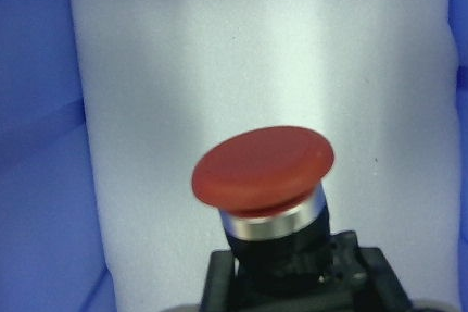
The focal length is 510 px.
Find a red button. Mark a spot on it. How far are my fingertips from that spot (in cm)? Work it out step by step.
Where the fingertips would meet: at (295, 278), depth ≈ 16.0 cm
Red button: at (262, 172), depth ≈ 13.7 cm
Forward = object depth - fingertip depth = 13.7 - 16.0 = -2.3 cm
Right of the fingertips ≈ -1.1 cm
Down from the fingertips ≈ -3.7 cm
Total distance = sqrt(forward^2 + right^2 + down^2) = sqrt((-2.3)^2 + (-1.1)^2 + (-3.7)^2) = 4.5 cm
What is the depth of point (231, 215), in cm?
13.9
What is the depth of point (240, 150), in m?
0.152
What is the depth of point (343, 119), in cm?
25.2
